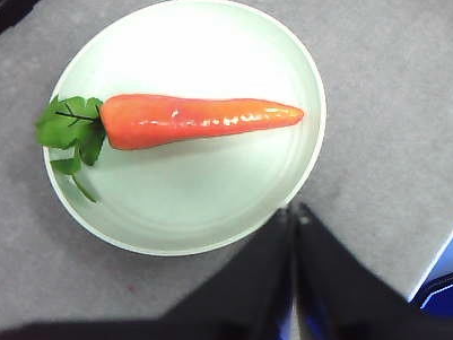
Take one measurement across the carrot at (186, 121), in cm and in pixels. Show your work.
Actual size ≈ 13.9 cm
Opposite edges: (102, 121), (298, 121)
Apparent size = 298 - 102 = 196 px
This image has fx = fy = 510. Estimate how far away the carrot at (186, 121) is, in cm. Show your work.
Distance from the camera = focal length × actual size / apparent size = 510 × 13.9 / 196 = 36.2 cm
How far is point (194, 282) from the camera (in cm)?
34.6
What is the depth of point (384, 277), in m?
0.339
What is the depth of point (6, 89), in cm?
41.6
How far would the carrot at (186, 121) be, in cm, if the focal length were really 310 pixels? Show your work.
Distance from the camera = focal length × actual size / apparent size = 310 × 13.9 / 196 = 22.0 cm
